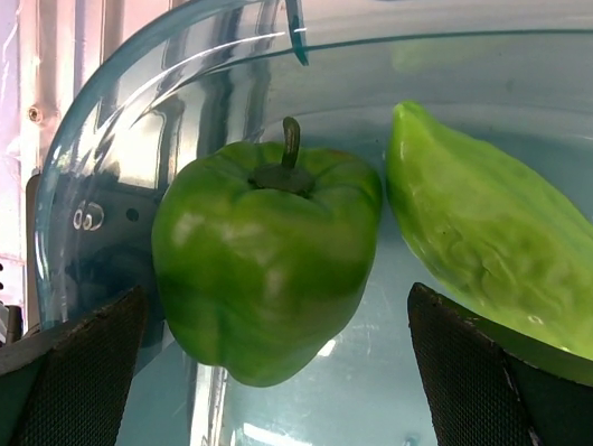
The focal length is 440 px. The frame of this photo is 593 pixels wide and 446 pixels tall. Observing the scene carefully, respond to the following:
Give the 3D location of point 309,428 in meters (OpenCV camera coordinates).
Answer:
(0.007, 0.105, 0.218)

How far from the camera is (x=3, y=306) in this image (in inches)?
9.00

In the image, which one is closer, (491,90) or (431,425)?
(491,90)

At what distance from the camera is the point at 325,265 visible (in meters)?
0.124

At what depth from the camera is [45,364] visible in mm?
85

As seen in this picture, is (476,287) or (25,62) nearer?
(476,287)

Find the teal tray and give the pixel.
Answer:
(121, 105)

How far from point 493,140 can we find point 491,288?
62 mm

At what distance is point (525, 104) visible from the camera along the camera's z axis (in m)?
0.170

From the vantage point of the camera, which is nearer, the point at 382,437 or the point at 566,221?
the point at 566,221

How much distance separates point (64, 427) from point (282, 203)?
0.249 feet

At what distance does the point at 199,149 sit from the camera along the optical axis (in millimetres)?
188

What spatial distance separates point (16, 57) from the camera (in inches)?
7.57

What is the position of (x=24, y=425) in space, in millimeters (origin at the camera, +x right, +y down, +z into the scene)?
(-51, 38, 77)

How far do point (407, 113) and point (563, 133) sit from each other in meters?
0.070

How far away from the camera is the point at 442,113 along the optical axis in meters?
0.175

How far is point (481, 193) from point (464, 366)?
0.058 m

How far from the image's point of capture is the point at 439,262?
152mm
